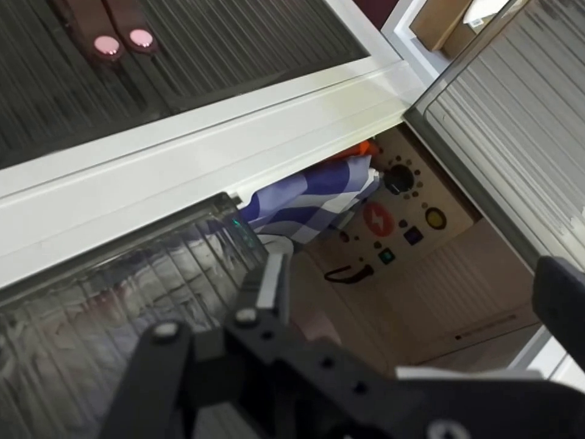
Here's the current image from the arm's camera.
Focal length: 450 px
**Question:** Give me the range from the camera to the spot at (6, 146). [cm] Leave out the unit.
**Answer:** 26.4

**Question:** From where this photo was taken, how far away is the spot at (491, 129) (cm)? Leave out the unit.
**Answer:** 34.3

**Question:** Point to a printed box. Write N/A for anything that's not in the picture.
**Answer:** (416, 216)

